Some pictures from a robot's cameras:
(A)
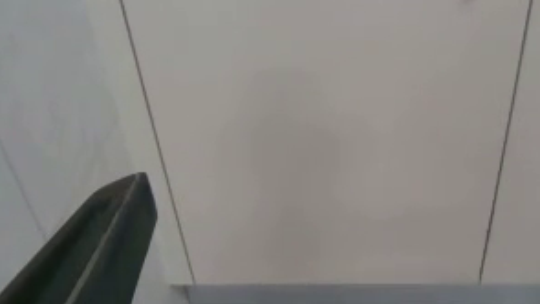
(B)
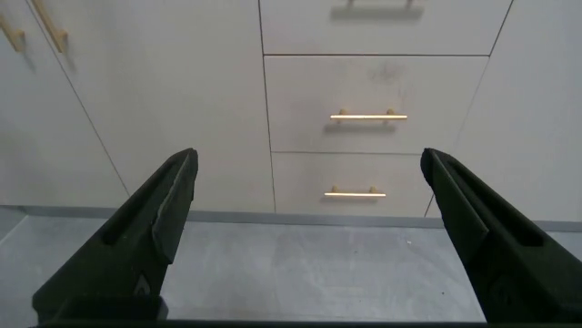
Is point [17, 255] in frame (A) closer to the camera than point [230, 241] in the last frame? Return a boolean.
true
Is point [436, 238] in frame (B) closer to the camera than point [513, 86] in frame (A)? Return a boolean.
false
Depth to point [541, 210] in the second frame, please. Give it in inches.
~33.0 inches
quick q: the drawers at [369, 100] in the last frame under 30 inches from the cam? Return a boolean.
true
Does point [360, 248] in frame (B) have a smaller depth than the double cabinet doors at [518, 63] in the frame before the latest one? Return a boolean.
false
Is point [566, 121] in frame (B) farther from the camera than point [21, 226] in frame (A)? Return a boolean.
true
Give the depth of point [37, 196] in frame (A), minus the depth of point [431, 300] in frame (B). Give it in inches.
-7.3 inches
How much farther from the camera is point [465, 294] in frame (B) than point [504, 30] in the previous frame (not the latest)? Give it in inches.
4.9 inches
